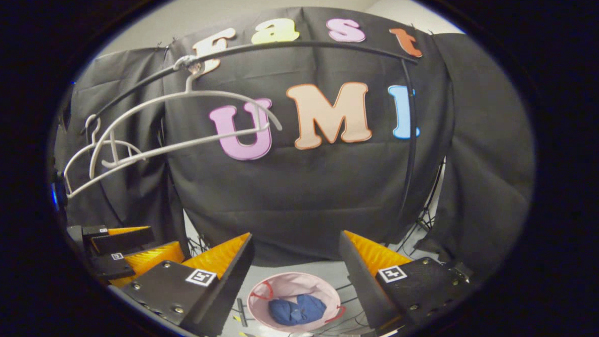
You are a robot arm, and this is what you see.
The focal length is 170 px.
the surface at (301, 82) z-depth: 573 mm
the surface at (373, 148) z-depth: 686 mm
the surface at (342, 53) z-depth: 528 mm
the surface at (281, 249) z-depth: 1012 mm
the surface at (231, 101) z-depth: 599 mm
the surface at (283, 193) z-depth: 773 mm
